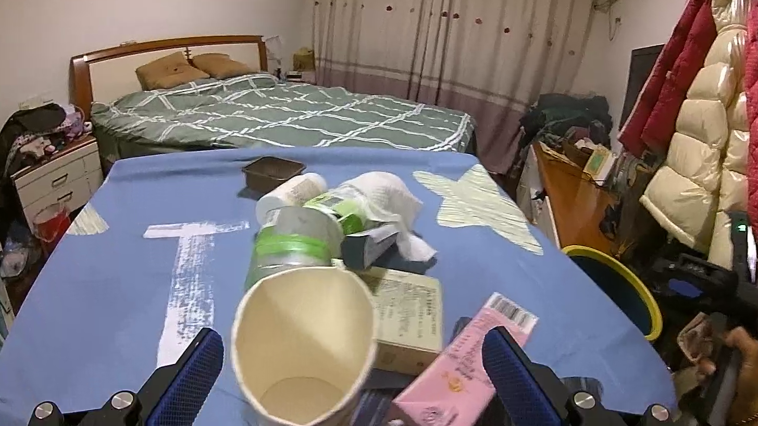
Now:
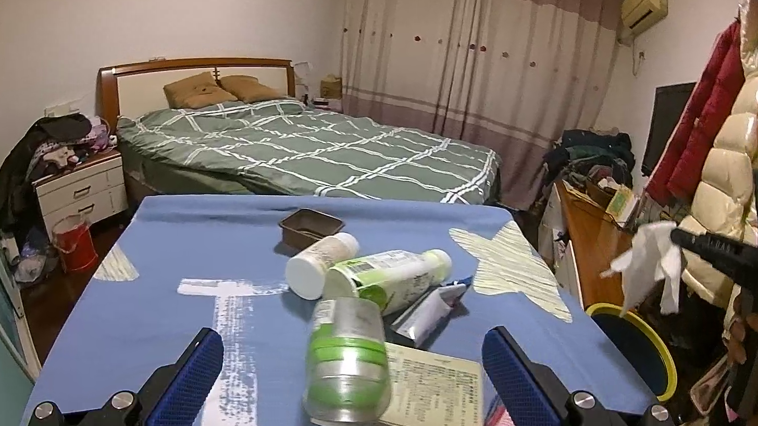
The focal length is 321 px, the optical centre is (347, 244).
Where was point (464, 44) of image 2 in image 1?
[437, 11]
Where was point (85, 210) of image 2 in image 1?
[64, 198]
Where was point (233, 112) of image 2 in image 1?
[206, 89]
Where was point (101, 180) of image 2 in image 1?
[78, 167]
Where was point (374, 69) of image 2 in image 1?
[346, 40]
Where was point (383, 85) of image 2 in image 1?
[356, 55]
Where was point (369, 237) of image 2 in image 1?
[334, 178]
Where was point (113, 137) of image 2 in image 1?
[88, 124]
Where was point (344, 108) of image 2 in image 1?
[317, 80]
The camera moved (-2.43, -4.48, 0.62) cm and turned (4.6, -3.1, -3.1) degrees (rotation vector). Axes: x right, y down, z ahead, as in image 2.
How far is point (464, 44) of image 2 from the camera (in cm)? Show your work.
In image 1: (437, 11)
Lens distortion: too large to triangulate
Depth ~ 245.7 cm
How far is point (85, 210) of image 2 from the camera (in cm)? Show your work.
In image 1: (64, 198)
Lens distortion: too large to triangulate
Depth ~ 135.6 cm
